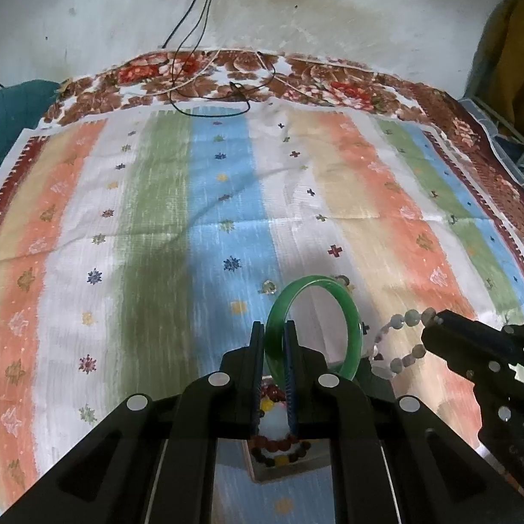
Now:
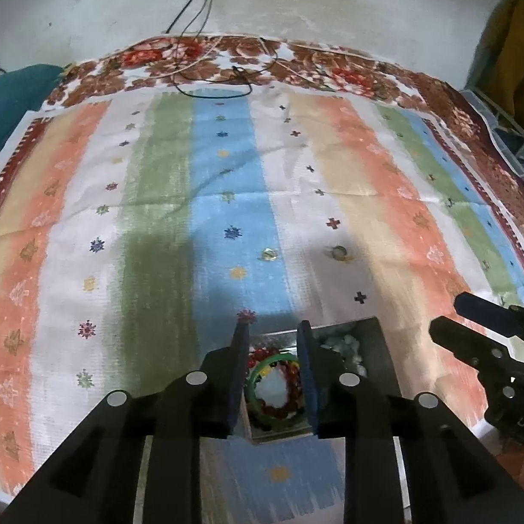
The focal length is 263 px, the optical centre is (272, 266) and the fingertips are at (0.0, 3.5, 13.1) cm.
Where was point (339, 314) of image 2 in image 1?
[341, 345]
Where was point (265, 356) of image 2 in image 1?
[267, 393]
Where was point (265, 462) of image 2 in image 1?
[269, 496]
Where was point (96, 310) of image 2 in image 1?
[96, 345]
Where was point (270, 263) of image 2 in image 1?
[271, 296]
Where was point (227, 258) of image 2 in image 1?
[227, 292]
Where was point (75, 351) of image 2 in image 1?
[77, 385]
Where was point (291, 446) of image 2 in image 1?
[295, 482]
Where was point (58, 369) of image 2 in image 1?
[61, 402]
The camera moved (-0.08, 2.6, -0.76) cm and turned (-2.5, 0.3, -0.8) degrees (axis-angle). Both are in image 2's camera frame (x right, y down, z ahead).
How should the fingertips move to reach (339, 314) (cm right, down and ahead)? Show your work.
Same point in image 1: (341, 345)
Lens distortion: too large to triangulate
Estimated depth ~ 30.0 cm
Right of the camera ~ 7.8 cm
Down from the camera ~ 5.7 cm
From the fingertips = (right, down, depth) - fingertips = (7.8, 5.7, 30.0) - (0.0, 3.5, 13.1) = (7.8, 2.2, 16.9) cm
Would the fingertips close on that exact spot? no
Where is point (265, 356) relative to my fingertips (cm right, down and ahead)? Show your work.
Same point in image 1: (267, 393)
Lens distortion: too large to triangulate
Estimated depth ~ 25.3 cm
Right of the camera ~ -0.7 cm
Down from the camera ~ 9.1 cm
From the fingertips = (right, down, depth) - fingertips = (-0.7, 9.1, 25.3) - (0.0, 3.5, 13.1) = (-0.7, 5.6, 12.2) cm
Would the fingertips close on that exact spot? no
